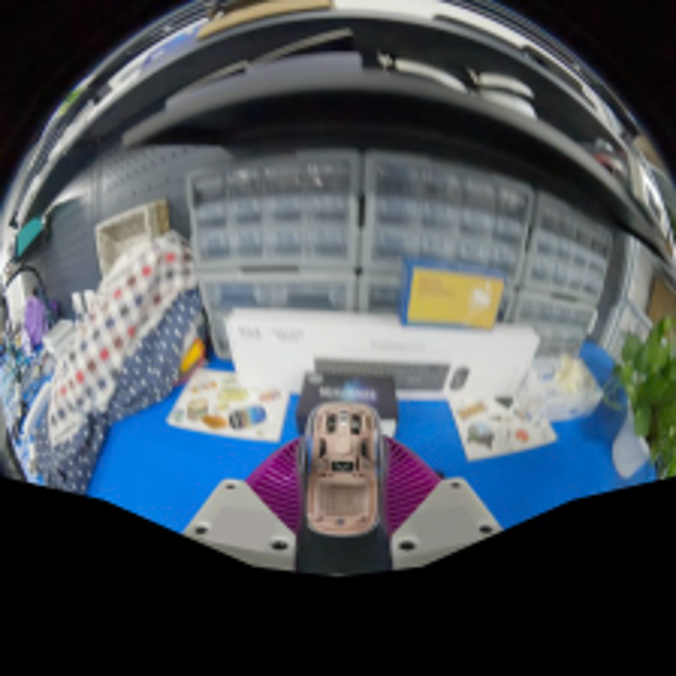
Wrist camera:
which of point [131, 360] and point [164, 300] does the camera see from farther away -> point [164, 300]
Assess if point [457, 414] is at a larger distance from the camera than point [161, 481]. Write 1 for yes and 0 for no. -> 1
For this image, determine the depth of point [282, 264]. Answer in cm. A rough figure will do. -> 41 centimetres
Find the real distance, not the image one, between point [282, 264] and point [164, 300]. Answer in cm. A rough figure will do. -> 27 centimetres
